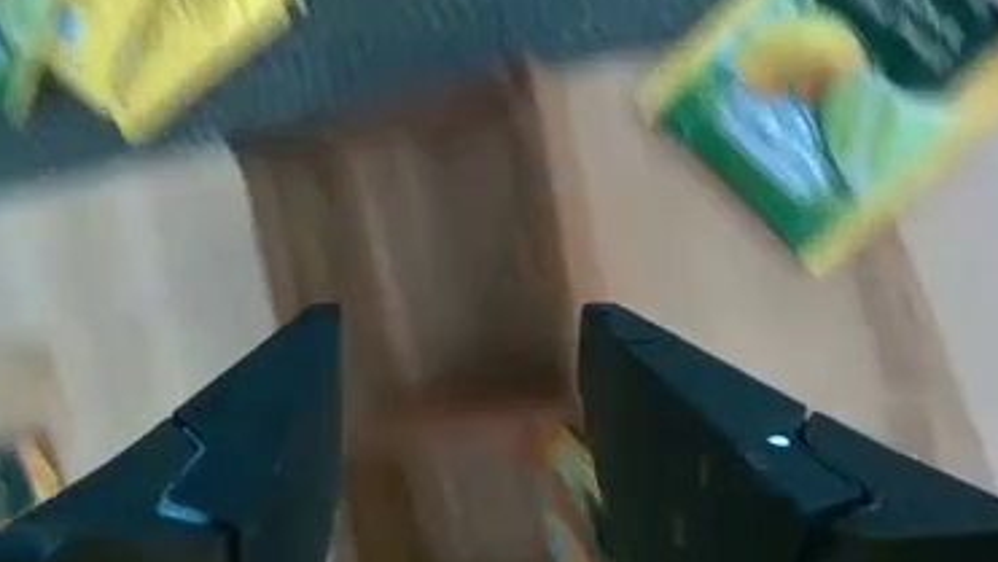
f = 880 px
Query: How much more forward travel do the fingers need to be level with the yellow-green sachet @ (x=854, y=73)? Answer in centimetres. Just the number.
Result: 12.3
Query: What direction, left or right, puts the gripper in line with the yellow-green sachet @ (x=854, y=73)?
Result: right
